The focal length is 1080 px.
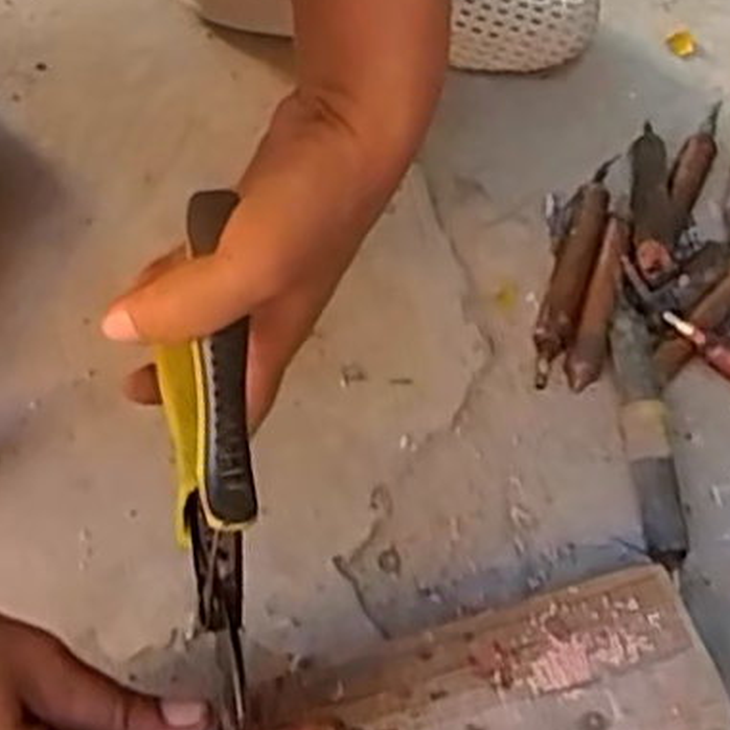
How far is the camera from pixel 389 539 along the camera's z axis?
0.514 metres

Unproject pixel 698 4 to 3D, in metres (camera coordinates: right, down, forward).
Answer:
(0.214, -0.230, 0.665)

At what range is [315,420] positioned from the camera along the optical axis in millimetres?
527

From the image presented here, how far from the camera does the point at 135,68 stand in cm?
61.1

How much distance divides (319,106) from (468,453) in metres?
0.226

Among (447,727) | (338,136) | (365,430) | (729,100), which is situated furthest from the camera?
(729,100)

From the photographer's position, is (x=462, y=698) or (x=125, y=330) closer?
(x=125, y=330)

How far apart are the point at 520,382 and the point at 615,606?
129 millimetres

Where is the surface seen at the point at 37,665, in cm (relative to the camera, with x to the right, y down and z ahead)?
(-9.5, 8.5, 33.3)

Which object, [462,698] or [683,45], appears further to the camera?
[683,45]

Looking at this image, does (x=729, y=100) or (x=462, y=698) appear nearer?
(x=462, y=698)

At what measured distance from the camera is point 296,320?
382mm

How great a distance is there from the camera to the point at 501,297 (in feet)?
1.868

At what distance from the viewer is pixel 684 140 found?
0.611 metres

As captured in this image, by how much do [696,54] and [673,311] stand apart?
19.2cm

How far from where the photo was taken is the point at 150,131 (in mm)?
588

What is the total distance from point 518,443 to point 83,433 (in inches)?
8.17

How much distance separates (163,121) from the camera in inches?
23.23

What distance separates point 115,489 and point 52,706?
177 millimetres

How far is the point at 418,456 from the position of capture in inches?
20.80

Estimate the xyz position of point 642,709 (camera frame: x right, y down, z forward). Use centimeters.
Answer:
(10.7, 13.0, 44.7)

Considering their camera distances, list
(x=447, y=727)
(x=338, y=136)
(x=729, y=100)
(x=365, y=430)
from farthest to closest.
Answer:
(x=729, y=100) > (x=365, y=430) > (x=447, y=727) > (x=338, y=136)
